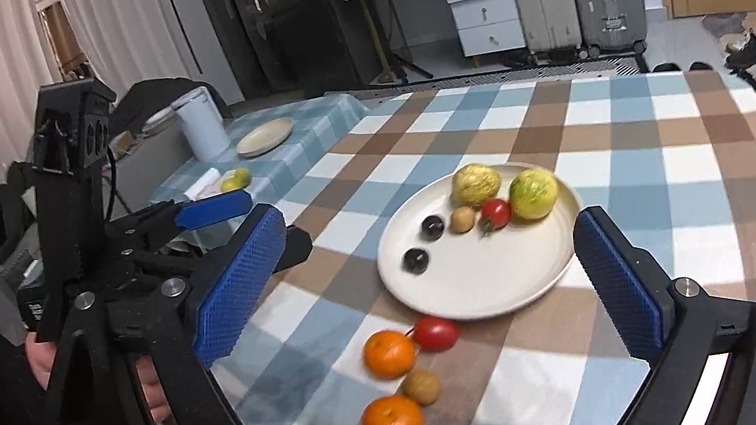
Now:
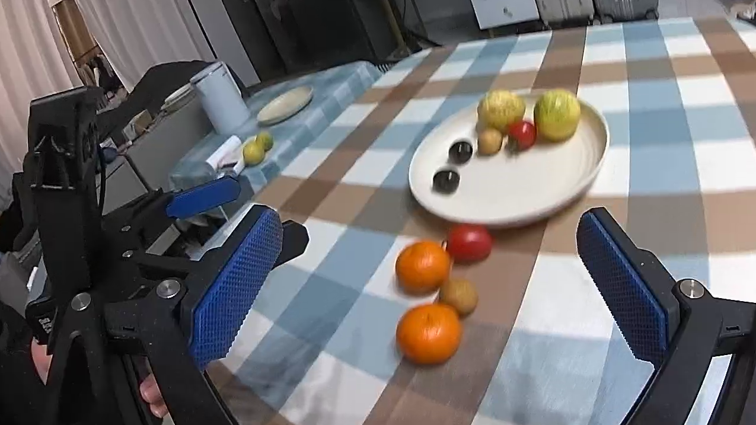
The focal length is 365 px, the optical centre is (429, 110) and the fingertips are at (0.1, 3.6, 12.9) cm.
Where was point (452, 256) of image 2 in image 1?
[417, 345]
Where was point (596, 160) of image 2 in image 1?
[570, 248]
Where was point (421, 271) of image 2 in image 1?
[386, 362]
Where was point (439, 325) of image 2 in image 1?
[401, 419]
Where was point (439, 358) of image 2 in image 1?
out of view
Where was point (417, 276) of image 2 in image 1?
[382, 366]
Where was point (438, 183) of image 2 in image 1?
[408, 263]
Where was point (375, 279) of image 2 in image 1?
[344, 357]
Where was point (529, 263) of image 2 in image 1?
[493, 354]
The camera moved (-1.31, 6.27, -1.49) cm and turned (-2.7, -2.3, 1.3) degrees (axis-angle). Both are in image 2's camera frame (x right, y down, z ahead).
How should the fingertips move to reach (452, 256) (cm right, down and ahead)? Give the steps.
In image 1: (417, 345)
Lens distortion: too large to triangulate
Estimated depth: about 28.2 cm
Right of the camera: about 1.8 cm
Down from the camera: about 12.0 cm
From the fingertips = (right, down, depth) - fingertips = (1.8, 12.0, 28.2) - (0.1, 3.6, 12.9) = (1.7, 8.4, 15.3) cm
Between the fingers? no
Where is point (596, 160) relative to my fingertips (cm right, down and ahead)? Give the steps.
In image 1: (570, 248)
Lens distortion: too large to triangulate
Estimated depth: about 31.8 cm
Right of the camera: about 15.9 cm
Down from the camera: about 4.7 cm
From the fingertips = (right, down, depth) - fingertips = (15.9, 4.7, 31.8) - (0.1, 3.6, 12.9) = (15.8, 1.1, 18.9) cm
Between the fingers? no
